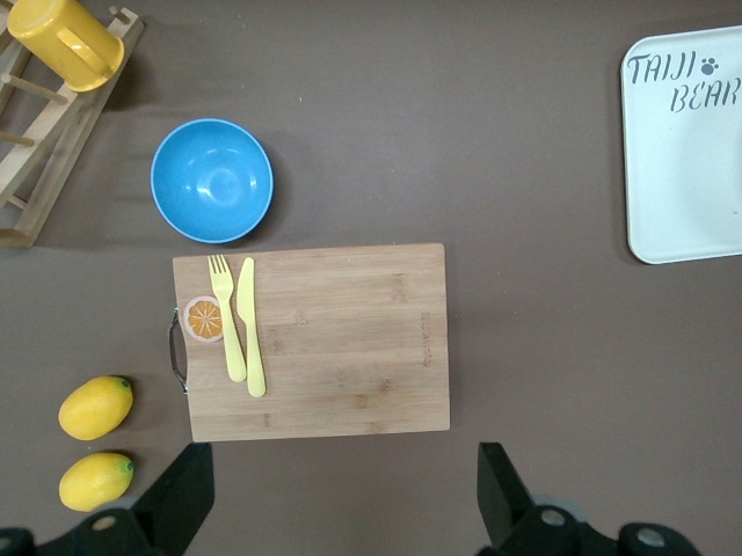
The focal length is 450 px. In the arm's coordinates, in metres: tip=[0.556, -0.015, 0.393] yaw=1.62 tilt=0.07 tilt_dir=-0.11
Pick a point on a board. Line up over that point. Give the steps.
Board: at (336, 348)
Spot straight below the gripper: (369, 284)
Offset right in the image: about -0.042 m
Offset up in the image: about -0.078 m
Image right, in the arm's axes = (cos(yaw), sin(yaw)) = (cos(1.62), sin(1.62)) = (-0.049, 0.999)
Image up, in the arm's axes = (-sin(yaw), cos(yaw)) = (-0.999, -0.049)
Move = offset right * image right + offset up * image up = -0.042 * (-0.049, 0.999) + (-0.078) * (-0.999, -0.049) = (0.080, -0.038) m
Target = tip + move = (0.556, -0.015) + (0.080, -0.038) = (0.636, -0.053) m
Length of the move = sqrt(0.080^2 + (-0.038)^2) = 0.089 m
Lined up already (within 0.02 m)? 0.089 >= 0.02, so no
